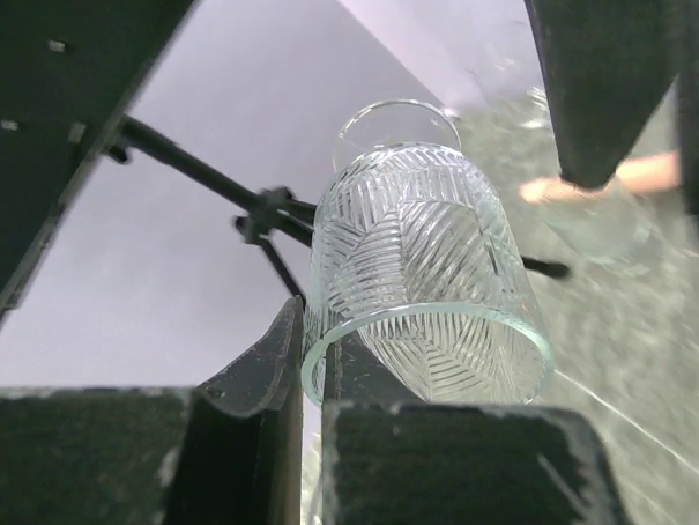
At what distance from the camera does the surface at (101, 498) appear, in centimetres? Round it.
Depth: 3 centimetres.

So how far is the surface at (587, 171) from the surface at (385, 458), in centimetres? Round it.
~15 centimetres

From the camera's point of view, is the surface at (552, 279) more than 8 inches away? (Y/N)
Y

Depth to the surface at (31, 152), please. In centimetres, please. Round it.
Roughly 31 centimetres.

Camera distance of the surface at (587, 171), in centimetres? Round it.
It's about 16 centimetres away.

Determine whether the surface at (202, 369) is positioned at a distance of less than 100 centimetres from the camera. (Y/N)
Y

